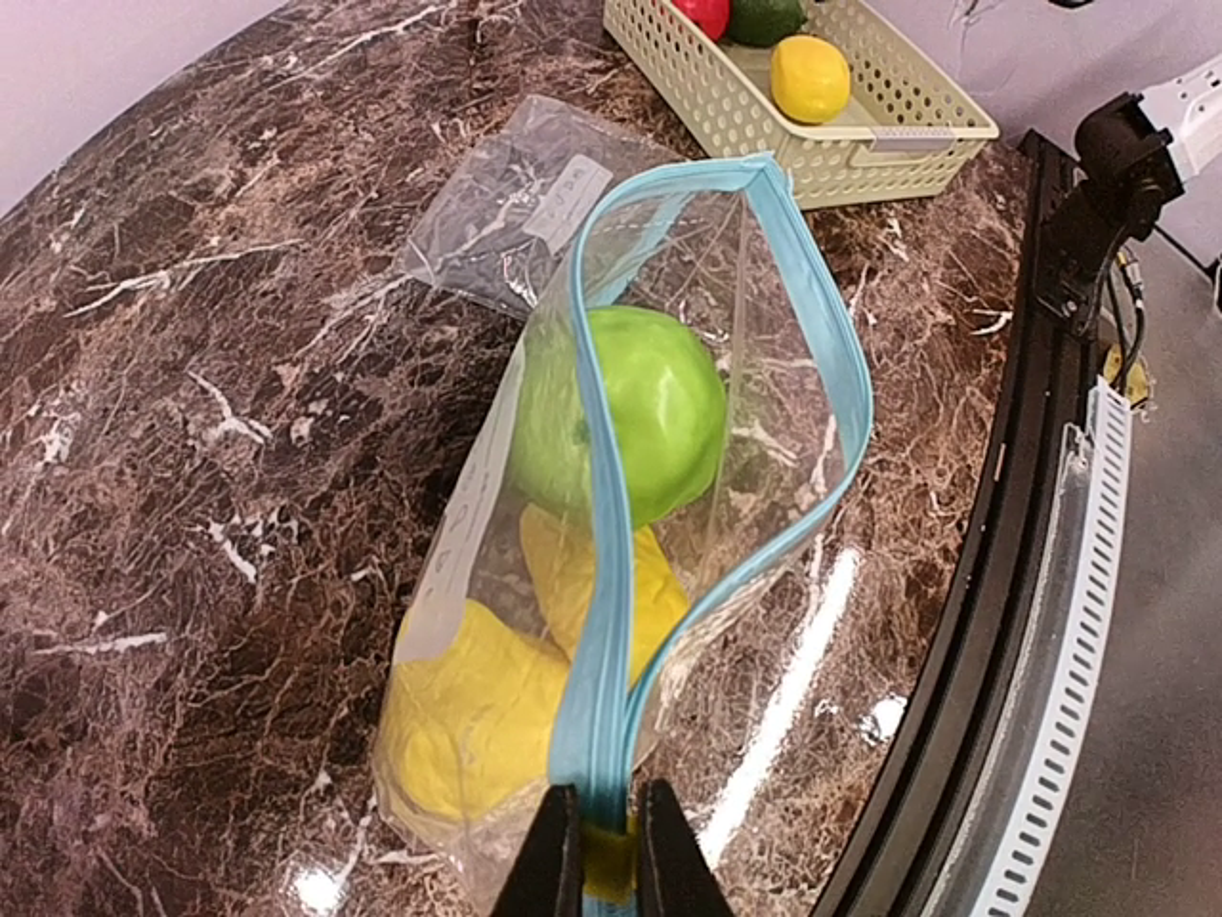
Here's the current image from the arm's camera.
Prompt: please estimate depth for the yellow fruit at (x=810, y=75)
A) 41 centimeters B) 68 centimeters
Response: A

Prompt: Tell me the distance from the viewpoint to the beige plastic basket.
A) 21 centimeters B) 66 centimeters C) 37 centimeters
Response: C

